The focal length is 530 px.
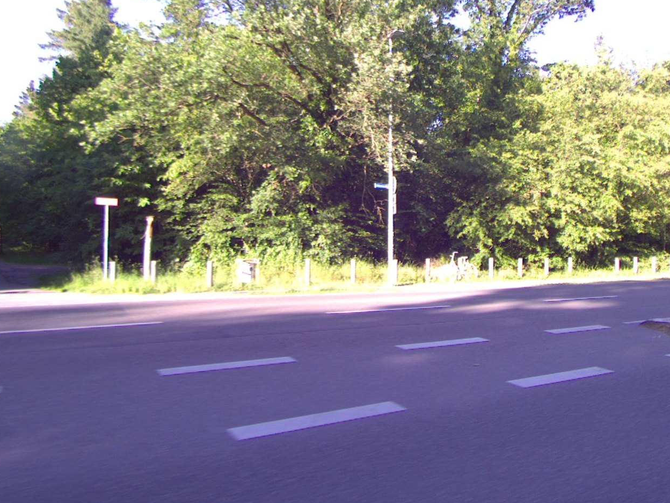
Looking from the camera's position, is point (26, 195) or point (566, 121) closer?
point (566, 121)

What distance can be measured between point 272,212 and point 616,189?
676 inches

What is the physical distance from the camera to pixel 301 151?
1769 centimetres

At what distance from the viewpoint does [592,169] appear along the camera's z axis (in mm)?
25416

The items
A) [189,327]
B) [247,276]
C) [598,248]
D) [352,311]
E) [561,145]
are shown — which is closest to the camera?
[189,327]

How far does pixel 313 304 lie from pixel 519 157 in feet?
63.2

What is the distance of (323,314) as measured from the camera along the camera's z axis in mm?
9424

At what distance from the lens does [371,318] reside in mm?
8937

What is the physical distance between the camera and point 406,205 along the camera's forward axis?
23.9 metres

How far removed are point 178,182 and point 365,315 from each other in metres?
14.3

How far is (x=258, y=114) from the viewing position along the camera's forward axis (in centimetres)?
2165

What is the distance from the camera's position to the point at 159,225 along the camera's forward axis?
74.6 ft

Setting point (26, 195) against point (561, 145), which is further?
point (26, 195)

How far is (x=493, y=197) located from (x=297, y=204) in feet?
29.7

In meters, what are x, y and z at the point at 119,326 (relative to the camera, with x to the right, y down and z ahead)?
(-3.17, 1.06, 8.01)

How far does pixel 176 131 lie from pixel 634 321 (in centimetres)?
1527

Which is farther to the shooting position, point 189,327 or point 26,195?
point 26,195

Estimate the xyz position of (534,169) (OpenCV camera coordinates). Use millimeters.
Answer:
(9137, -3626, 23707)

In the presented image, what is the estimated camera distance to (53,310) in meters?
9.24

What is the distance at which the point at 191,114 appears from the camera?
60.9ft

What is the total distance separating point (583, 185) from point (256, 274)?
1632 cm

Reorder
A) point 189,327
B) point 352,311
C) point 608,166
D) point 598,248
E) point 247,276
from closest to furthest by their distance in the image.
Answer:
1. point 189,327
2. point 352,311
3. point 247,276
4. point 608,166
5. point 598,248

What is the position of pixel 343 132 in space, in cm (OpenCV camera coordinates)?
(37, -488, 2246)
